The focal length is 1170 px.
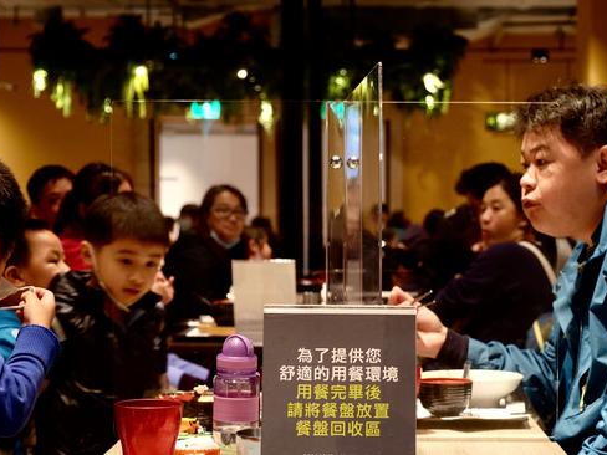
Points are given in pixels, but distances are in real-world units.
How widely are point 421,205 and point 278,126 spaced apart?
1.30m

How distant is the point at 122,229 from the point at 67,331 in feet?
1.34

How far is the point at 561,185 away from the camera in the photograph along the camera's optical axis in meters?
2.52

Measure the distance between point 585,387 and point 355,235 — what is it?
58cm

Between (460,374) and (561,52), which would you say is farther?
(561,52)

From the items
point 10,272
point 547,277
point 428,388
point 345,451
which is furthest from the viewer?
point 547,277

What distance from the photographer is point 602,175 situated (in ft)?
8.25

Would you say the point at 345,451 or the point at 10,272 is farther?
the point at 10,272

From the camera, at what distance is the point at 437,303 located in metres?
4.07

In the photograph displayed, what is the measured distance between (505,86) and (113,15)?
2649 millimetres

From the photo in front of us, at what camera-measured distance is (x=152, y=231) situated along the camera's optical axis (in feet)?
11.9

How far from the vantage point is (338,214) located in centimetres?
285

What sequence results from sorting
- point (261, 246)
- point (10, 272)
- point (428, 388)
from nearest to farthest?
point (428, 388) → point (10, 272) → point (261, 246)

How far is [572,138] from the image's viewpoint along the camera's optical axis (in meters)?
2.52

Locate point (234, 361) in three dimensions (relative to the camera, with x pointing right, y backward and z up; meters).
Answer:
(-0.13, -2.19, -0.25)

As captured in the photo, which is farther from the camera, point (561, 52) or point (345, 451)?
point (561, 52)

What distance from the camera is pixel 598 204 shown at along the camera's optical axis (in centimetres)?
254

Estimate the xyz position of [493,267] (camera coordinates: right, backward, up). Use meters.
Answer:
(0.67, -4.14, -0.14)

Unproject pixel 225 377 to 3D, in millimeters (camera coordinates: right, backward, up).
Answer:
(-146, -2204, -282)

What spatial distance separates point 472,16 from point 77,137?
119 inches

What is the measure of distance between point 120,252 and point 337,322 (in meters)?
1.86

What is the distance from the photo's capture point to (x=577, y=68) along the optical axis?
22.4ft

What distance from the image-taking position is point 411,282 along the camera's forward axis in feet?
15.3
